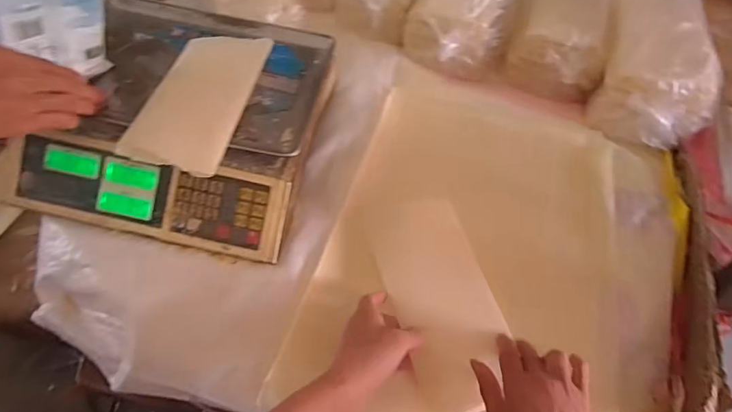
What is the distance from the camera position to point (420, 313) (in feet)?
1.68

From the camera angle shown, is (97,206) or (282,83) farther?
(282,83)

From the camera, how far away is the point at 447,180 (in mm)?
641

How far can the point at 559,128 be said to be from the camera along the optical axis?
68.4 centimetres

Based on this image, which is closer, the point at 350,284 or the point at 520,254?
the point at 350,284

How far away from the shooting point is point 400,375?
18.69 inches

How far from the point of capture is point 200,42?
0.57m

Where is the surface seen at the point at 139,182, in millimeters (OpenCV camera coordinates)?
(-260, -28, 524)

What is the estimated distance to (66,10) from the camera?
472 mm

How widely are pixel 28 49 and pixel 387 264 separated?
17.46 inches

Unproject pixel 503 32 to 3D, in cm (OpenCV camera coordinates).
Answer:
(22.1, -27.9, 72.5)

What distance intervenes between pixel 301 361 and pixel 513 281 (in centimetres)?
27.4

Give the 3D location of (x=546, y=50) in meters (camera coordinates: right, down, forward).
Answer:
(0.266, -0.230, 0.667)

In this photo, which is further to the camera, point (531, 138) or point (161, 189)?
point (531, 138)

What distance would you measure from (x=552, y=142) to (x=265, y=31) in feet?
1.45

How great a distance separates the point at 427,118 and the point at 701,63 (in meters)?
0.36

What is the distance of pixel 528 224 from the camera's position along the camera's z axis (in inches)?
24.02

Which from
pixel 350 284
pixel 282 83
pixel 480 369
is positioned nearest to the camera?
pixel 480 369

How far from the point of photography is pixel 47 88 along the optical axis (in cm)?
44.4

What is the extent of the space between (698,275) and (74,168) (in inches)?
28.28

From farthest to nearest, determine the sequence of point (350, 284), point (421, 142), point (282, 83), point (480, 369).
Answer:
1. point (421, 142)
2. point (282, 83)
3. point (350, 284)
4. point (480, 369)

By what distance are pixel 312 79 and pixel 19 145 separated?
0.35 metres

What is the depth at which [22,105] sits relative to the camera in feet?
1.44
